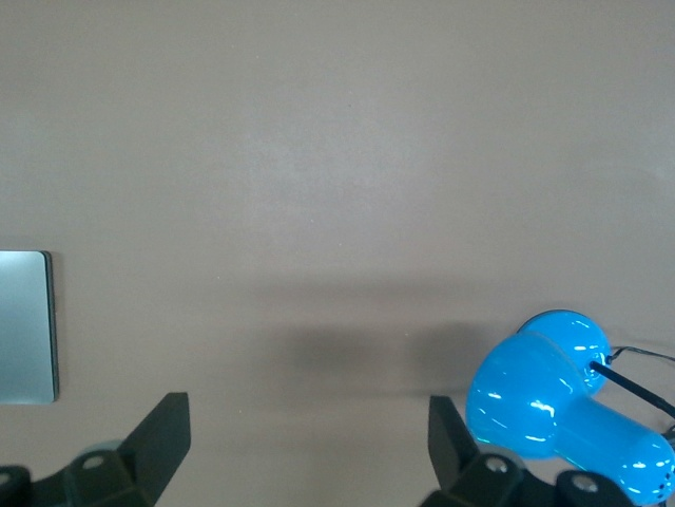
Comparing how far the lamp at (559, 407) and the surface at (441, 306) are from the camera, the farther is the surface at (441, 306).
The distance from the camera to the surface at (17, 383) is 554 mm.
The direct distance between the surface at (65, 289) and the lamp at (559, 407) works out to 601 mm.
